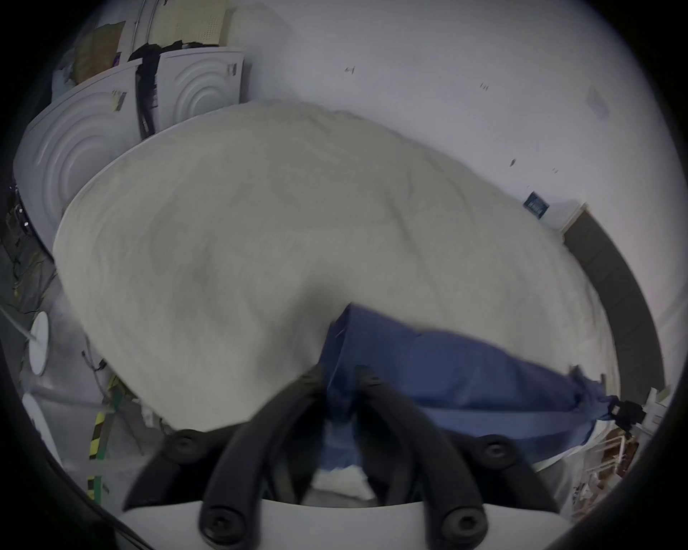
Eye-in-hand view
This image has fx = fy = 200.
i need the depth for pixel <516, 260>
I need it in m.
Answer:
0.352
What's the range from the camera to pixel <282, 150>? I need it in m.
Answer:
0.349
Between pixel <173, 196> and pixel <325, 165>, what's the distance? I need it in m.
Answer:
0.268
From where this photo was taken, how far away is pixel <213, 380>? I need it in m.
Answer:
0.123
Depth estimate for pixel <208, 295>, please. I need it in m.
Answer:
0.160
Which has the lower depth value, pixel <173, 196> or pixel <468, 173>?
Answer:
pixel <173, 196>
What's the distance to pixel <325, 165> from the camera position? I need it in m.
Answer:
0.344
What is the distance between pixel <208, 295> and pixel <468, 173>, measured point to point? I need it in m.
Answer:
0.985
